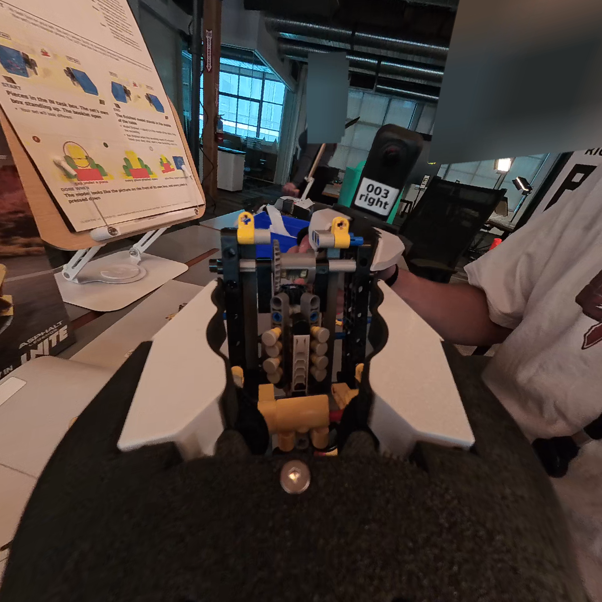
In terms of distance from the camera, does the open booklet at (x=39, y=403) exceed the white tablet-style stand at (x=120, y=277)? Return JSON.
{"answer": false}
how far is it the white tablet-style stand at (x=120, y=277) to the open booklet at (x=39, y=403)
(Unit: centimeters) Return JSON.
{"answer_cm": 29.4}
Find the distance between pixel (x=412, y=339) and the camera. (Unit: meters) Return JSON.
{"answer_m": 0.089}
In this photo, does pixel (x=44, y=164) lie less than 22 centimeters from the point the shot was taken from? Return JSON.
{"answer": false}
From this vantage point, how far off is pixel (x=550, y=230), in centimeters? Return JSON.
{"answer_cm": 34.3}
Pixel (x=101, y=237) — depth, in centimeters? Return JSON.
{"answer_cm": 33.7}
